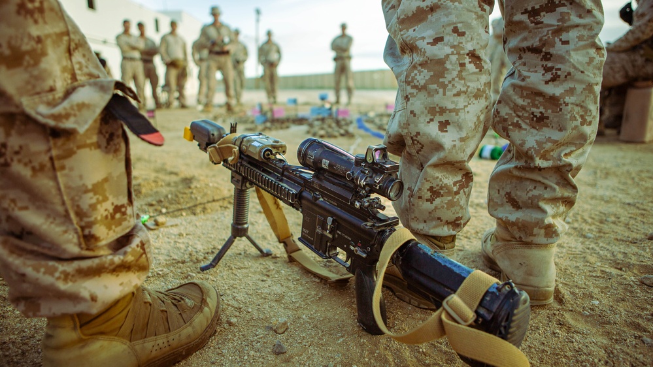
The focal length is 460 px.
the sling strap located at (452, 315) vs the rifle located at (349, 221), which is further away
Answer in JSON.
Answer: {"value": "rifle"}
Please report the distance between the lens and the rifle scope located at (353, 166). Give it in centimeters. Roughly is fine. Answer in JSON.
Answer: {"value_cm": 81}
